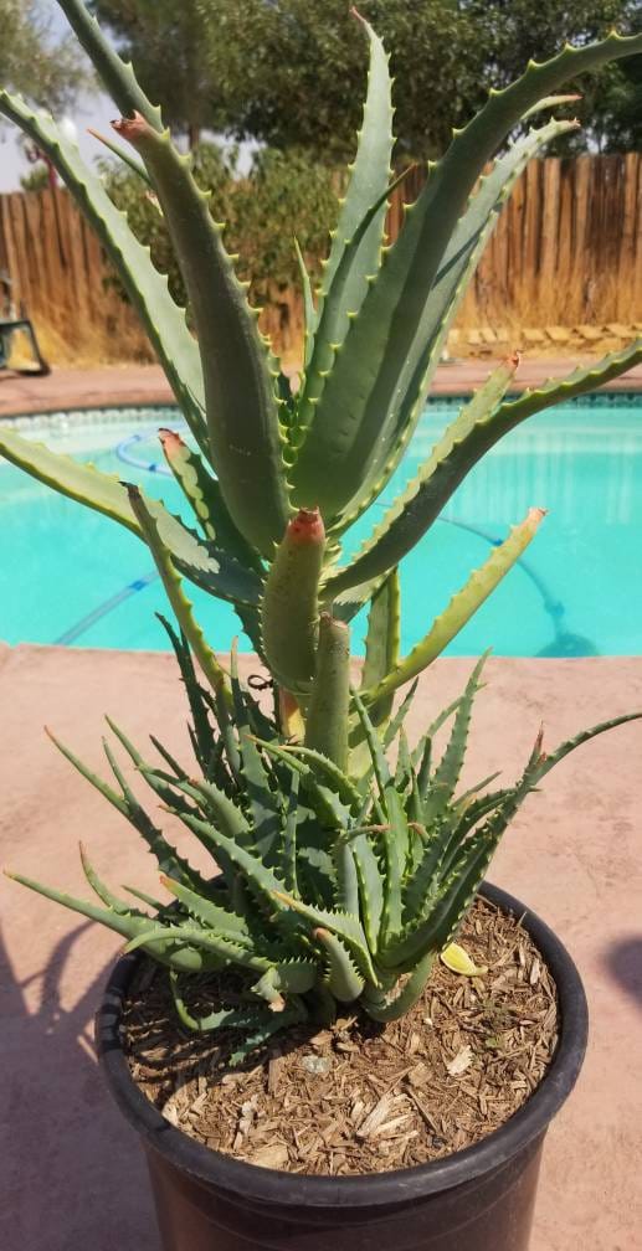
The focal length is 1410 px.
Does a 70 cm opening suffice to grasp the pot rim at (x=369, y=1183) across its width? Answer yes or no.
Answer:
yes
What distance is the aloe leaf at (x=221, y=346) from the camera at? [cm]
Answer:
93.1 cm
